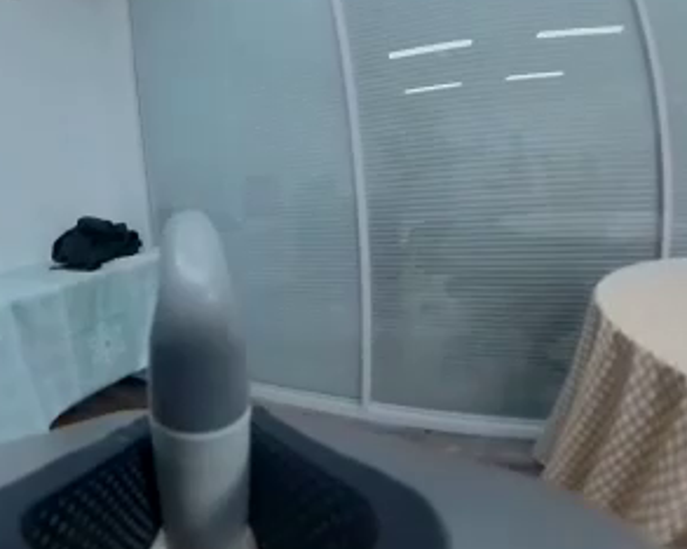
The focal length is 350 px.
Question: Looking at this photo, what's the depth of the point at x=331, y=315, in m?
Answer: 1.50 metres

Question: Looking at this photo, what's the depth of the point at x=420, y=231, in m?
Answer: 1.33 metres

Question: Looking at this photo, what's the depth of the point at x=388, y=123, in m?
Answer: 1.26 metres

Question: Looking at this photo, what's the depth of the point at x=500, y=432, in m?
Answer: 1.42 metres

